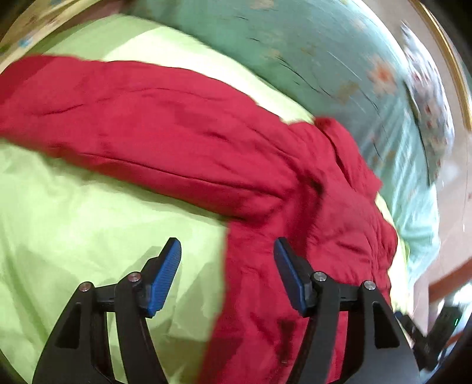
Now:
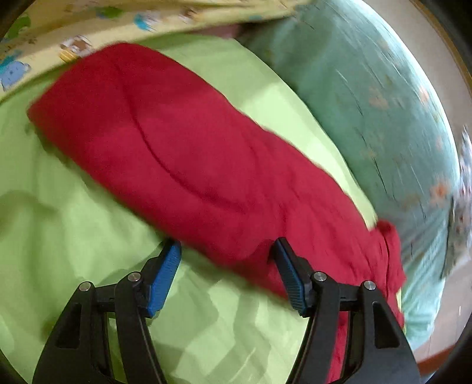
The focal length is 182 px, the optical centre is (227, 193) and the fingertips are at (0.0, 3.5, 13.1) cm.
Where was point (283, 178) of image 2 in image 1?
[112, 85]
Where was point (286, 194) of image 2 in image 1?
[109, 93]
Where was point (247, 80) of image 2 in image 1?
[117, 37]
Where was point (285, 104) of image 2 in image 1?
[159, 41]
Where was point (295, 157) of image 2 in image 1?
[136, 69]
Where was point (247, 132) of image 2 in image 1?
[85, 70]
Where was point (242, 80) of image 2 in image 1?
[111, 40]
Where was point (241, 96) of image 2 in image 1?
[106, 51]
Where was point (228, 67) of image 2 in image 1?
[100, 36]
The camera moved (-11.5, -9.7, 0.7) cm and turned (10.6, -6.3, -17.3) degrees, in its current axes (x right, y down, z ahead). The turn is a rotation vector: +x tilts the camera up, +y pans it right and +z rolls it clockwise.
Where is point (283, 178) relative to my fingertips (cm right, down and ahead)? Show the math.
Match in image 1: (112, 85)
Lens distortion: too large to triangulate
Estimated depth ≈ 15.0 cm
Right of the camera ≈ 4.8 cm
Down from the camera ≈ -1.3 cm
From the fingertips = (right, down, depth) - fingertips = (4.8, -1.3, 15.0) - (0.0, 3.5, 13.1) = (4.8, -4.8, 1.9) cm
Would closing now pinch that exact spot? no
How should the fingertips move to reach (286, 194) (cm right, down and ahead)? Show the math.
Match in image 1: (109, 93)
Lens distortion: too large to triangulate
Estimated depth ≈ 14.4 cm
Right of the camera = (x - centre x) · depth / focal length = (286 - 227) · 14.4 / 182 = 4.7 cm
Down from the camera = (y - centre y) · depth / focal length = (194 - 193) · 14.4 / 182 = 0.1 cm
From the fingertips = (right, down, depth) - fingertips = (4.7, 0.1, 14.4) - (0.0, 3.5, 13.1) = (4.7, -3.4, 1.3) cm
Would closing now pinch that exact spot? no
